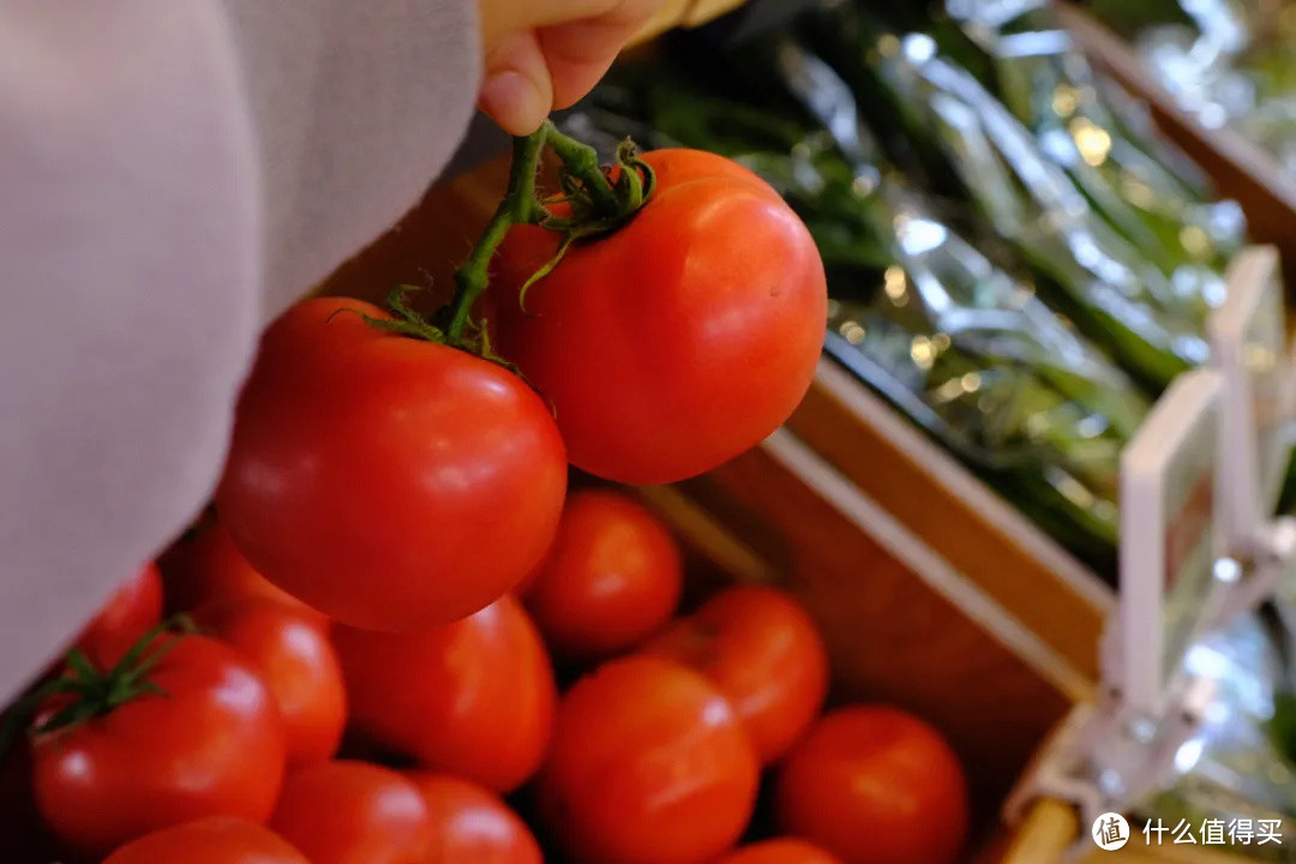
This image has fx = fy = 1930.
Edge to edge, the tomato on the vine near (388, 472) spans 7.2 centimetres.
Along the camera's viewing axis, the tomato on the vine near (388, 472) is 40.4 centimetres out.
